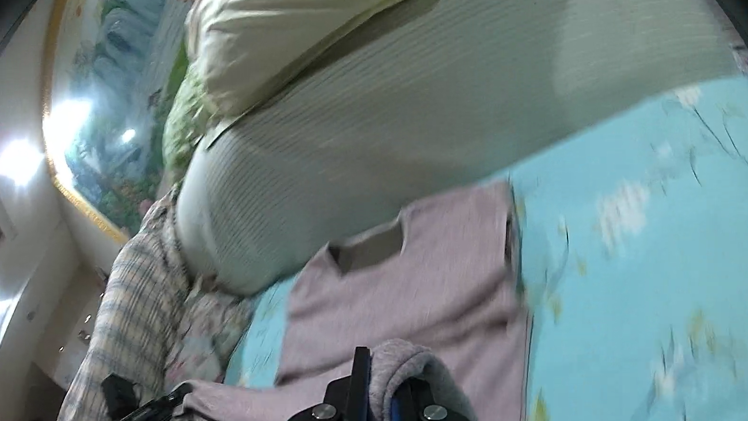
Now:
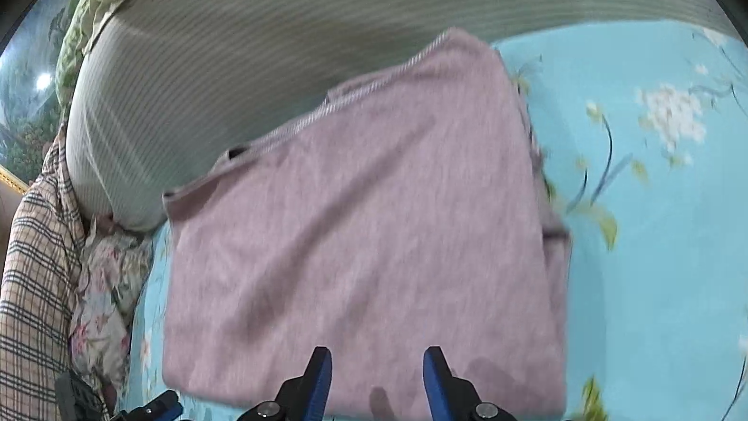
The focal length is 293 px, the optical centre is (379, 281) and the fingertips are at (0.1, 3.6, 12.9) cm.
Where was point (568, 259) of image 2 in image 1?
[529, 331]
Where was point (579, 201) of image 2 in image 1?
[542, 292]
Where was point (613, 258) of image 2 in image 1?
[558, 329]
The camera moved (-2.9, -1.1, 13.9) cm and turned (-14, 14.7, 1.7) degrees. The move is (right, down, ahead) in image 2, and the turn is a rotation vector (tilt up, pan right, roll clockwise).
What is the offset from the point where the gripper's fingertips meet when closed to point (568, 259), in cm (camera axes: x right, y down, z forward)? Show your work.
Match in image 1: (529, 331)
Lens distortion: large, but it mostly cancels out here
Corrected for the turn = (529, 331) rotated by (14, -14.7, -1.7) degrees = (443, 254)
Parallax in x = 443 - 568 = -125 px
Pixels from centre = 443 - 379 = 64 px
Depth = (focal length × move right - pixels from centre × move ahead) / parallax = (293 × (-2.9) - 64 × 13.9) / (-125) = (-849.7 - 889.6) / (-125) = -1739.3 / (-125) = 13.9 cm
Right of the camera ≈ 10.6 cm
Down from the camera ≈ -1.2 cm
From the fingertips = (right, down, depth) - fingertips = (10.6, -1.2, 13.9) - (0.1, 3.6, 12.9) = (10.5, -4.8, 1.0) cm
If I closed now, would that point be between the fingertips? no
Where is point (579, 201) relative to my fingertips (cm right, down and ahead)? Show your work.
Match in image 1: (542, 292)
Lens distortion: too large to triangulate
Depth ≈ 13.7 cm
Right of the camera ≈ 11.7 cm
Down from the camera ≈ -4.6 cm
From the fingertips = (right, down, depth) - fingertips = (11.7, -4.6, 13.7) - (0.1, 3.6, 12.9) = (11.6, -8.2, 0.8) cm
If I closed now, would that point be between the fingertips? no
